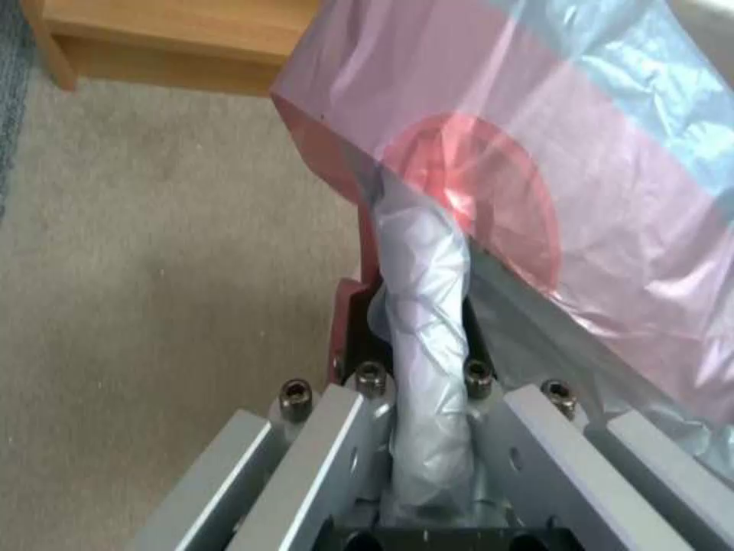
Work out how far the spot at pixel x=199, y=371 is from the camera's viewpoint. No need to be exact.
36 centimeters

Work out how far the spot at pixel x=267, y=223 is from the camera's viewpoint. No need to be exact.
43 centimeters

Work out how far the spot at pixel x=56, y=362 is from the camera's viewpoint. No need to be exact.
33 centimeters

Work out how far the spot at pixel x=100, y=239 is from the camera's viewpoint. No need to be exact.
37 centimeters

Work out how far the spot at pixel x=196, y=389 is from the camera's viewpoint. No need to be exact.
36 centimeters

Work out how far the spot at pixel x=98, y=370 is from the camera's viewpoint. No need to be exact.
34 centimeters

